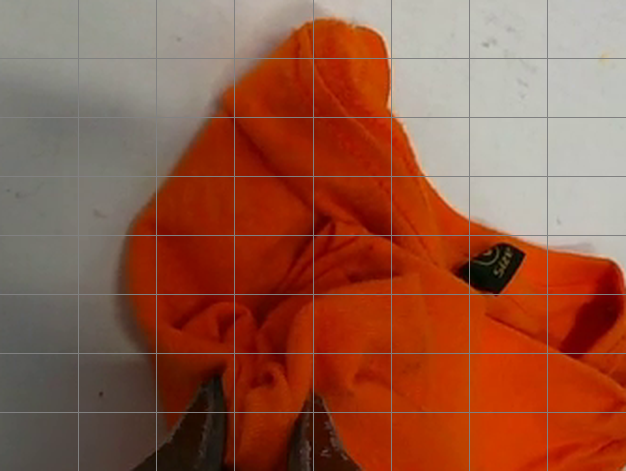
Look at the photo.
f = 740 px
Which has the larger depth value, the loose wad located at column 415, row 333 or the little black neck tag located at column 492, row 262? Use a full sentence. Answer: Seen from the camera, of the loose wad located at column 415, row 333 and the little black neck tag located at column 492, row 262 the further one is the little black neck tag.
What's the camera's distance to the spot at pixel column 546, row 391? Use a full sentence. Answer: From where the picture was taken, the spot at pixel column 546, row 391 is about 25.2 cm away.
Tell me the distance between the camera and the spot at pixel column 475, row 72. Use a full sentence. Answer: Seen from the camera, the spot at pixel column 475, row 72 lies at a depth of 21.4 cm.
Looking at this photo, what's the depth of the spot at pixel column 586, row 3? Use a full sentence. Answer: The camera is separated from the spot at pixel column 586, row 3 by 24.2 cm.
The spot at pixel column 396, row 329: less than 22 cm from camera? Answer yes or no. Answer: Yes.
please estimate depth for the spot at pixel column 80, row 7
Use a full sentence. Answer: Along the camera's viewing axis, the spot at pixel column 80, row 7 is 14.1 cm out.
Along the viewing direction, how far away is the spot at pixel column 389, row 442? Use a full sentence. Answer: The scene depth at the spot at pixel column 389, row 442 is 15.2 cm.
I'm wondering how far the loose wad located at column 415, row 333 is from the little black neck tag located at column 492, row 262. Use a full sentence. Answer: Measured point to point, the little black neck tag located at column 492, row 262 and the loose wad located at column 415, row 333 are 5.8 cm apart.
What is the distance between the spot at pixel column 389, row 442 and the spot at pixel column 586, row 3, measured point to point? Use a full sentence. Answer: Measured point to point, the spot at pixel column 389, row 442 and the spot at pixel column 586, row 3 are 16.3 cm apart.
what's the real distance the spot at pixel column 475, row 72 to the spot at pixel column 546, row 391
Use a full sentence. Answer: The spot at pixel column 546, row 391 lies at a distance from the spot at pixel column 475, row 72 of about 11.2 cm.
